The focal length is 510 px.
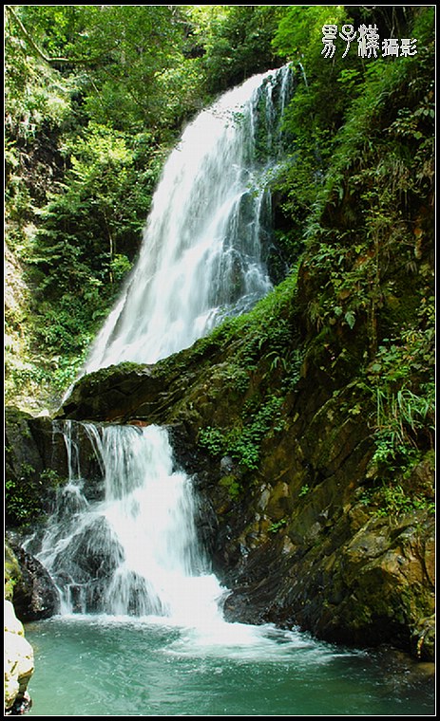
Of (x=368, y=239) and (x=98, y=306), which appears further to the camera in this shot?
(x=98, y=306)

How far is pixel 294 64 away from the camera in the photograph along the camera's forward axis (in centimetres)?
1331

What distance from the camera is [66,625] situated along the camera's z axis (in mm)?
5867

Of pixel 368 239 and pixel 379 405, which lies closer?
pixel 379 405

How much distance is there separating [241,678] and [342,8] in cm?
1186

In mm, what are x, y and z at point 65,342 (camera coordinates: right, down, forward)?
(-5264, -630, 17484)

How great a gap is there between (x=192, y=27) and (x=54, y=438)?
2123cm

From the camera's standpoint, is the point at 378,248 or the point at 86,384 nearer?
the point at 378,248

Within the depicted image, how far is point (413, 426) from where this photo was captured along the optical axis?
511cm

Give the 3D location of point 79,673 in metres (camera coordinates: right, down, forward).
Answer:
(-1.23, 2.74, 4.50)

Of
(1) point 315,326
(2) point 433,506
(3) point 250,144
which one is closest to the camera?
(2) point 433,506

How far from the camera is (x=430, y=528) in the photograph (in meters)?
4.52

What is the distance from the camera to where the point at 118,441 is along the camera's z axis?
8.39 metres

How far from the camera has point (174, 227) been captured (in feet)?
52.6

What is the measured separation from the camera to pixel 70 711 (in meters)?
3.72

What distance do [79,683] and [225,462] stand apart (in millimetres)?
3953

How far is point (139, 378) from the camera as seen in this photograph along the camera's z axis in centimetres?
1056

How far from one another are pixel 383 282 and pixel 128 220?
48.7 feet

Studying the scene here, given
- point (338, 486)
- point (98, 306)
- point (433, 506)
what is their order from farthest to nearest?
1. point (98, 306)
2. point (338, 486)
3. point (433, 506)

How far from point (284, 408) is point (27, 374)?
10.9 m

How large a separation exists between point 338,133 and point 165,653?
9405mm

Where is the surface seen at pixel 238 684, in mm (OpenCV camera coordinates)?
(147, 2644, 4191)

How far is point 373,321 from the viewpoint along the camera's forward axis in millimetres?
6270
